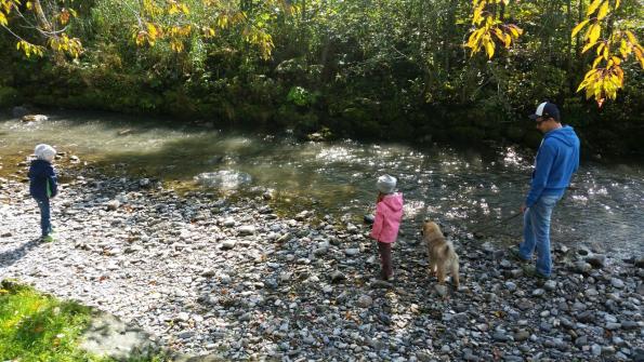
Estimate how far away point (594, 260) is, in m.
7.703
